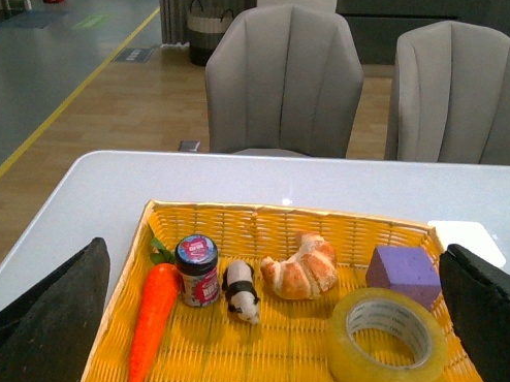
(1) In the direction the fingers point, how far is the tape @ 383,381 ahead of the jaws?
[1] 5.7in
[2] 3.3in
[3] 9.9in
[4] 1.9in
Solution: 1
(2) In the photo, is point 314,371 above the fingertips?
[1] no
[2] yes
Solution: 1
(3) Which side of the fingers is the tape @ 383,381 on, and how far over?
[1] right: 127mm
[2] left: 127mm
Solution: 1
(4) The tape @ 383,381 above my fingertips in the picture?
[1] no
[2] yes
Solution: 1
